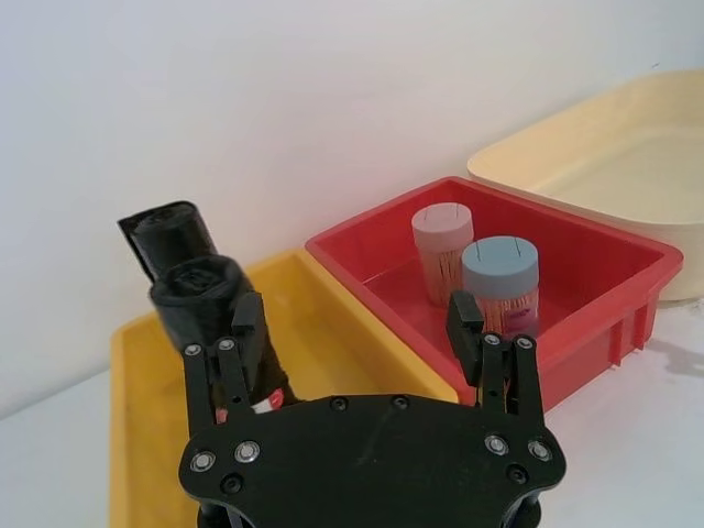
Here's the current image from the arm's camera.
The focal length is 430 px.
what is distance of the red bin at (598, 318) to the camera
In mm, please. A rough figure will do. Just the number. 252
Estimate how far from the lens the spot at (56, 146) is. In mm, please. A rough figure will do. Just the number. 322
What is the depth value of the spot at (202, 77) (mm)? A rough figure will do. Just the number. 364
What distance separates the spot at (574, 231) from the camera (mm)? A rough figure will do. Just the number. 334
How much further away from here is the spot at (65, 407) than the spot at (531, 328) (mm)? A rough figure will do. Just the number. 77
For this image, determine the depth of the spot at (97, 376). In mm, please. A rough figure will do. Just the number. 416
need distance the spot at (574, 231) to the red bin at (598, 318)
In mm, please. A rough figure will do. Just the number. 103
